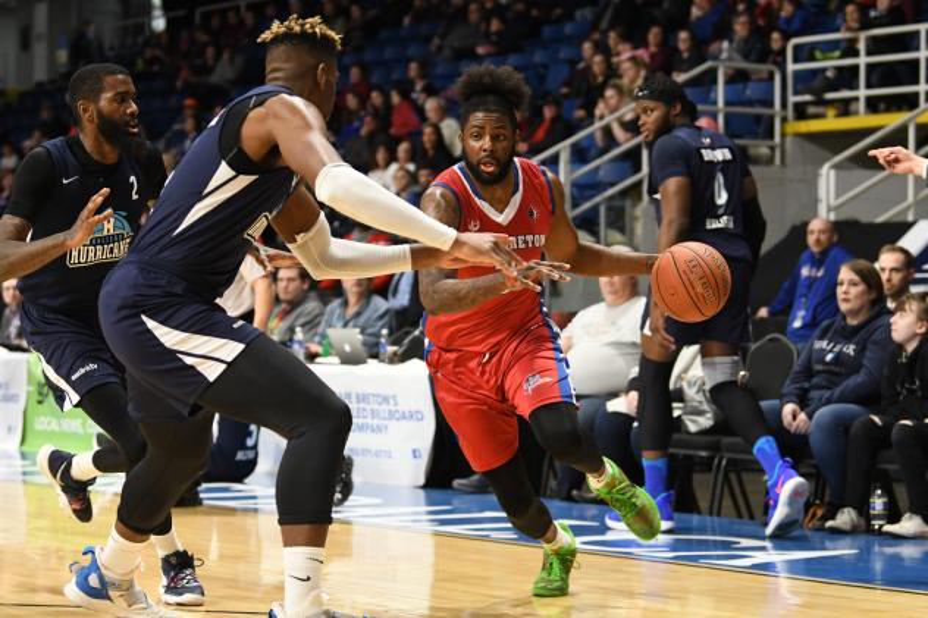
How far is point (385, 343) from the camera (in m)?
10.133
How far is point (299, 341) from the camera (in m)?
10.469
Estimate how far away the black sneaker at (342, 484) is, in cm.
839.8
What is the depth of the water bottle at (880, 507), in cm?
741.0
